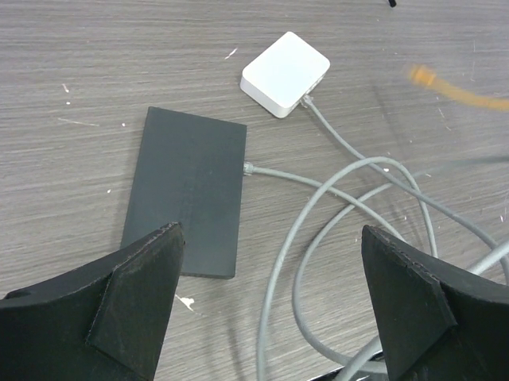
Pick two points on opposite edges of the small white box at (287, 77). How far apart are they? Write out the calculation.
Real size ≈ 6.9 cm
Endpoints: (262, 53), (305, 94)
Apparent size = √((305 − 262)² + (94 − 53)²) = 59 px
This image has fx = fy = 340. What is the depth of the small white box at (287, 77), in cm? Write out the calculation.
Depth = focal length × real size / apparent size = 340 × 6.9 / 59 = 39.8 cm
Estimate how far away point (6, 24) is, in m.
0.347
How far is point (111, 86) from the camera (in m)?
0.358
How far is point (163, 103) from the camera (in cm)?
37.0
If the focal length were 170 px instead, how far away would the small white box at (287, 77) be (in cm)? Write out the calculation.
Depth = focal length × real size / apparent size = 170 × 6.9 / 59 = 19.9 cm
